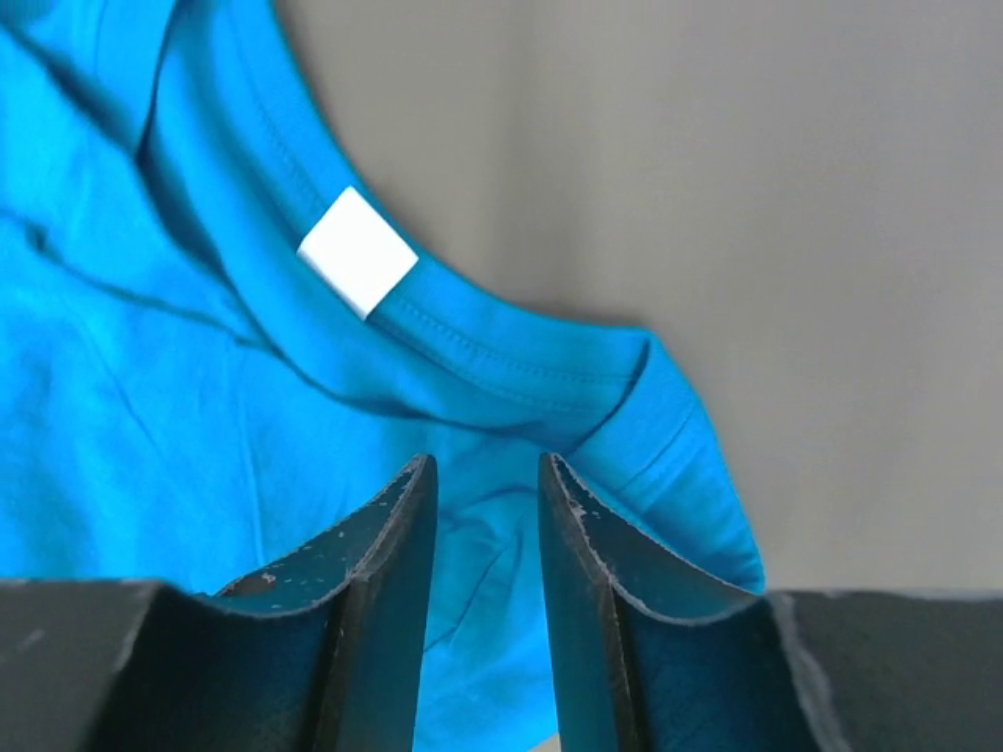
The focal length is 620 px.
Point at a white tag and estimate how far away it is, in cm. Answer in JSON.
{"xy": [353, 249], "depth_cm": 14.5}
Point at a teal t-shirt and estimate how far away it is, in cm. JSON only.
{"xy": [204, 408], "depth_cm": 15.0}
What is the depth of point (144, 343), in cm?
14.7
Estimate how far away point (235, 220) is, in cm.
14.1
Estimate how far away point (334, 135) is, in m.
0.154
